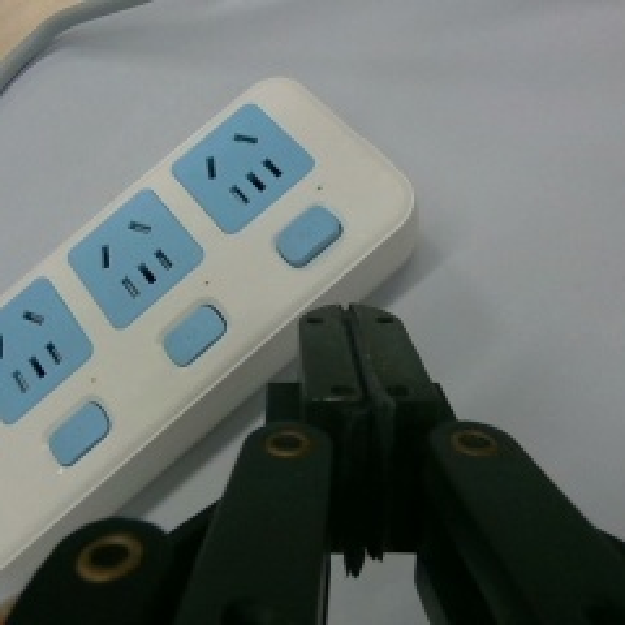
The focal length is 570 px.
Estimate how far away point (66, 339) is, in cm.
16.6
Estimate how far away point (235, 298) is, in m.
0.16
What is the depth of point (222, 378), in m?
0.15
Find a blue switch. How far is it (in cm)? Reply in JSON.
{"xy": [196, 334], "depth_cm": 15.7}
